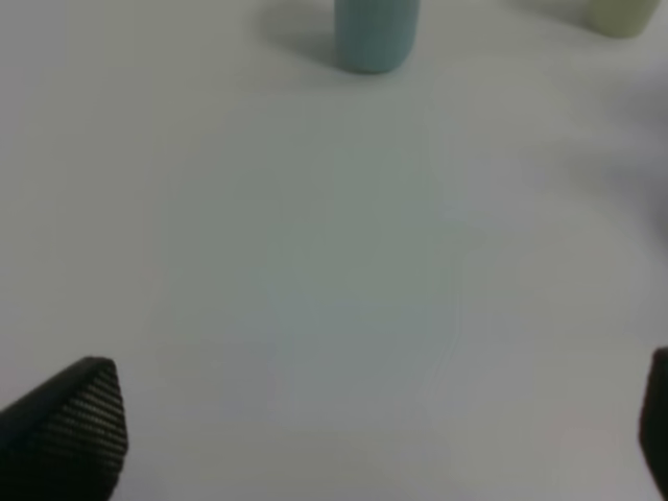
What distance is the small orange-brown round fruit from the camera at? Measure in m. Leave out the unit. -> no small orange-brown round fruit in view
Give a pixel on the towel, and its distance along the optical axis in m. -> not in frame
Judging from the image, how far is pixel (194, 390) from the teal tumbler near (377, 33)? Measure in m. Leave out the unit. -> 0.271
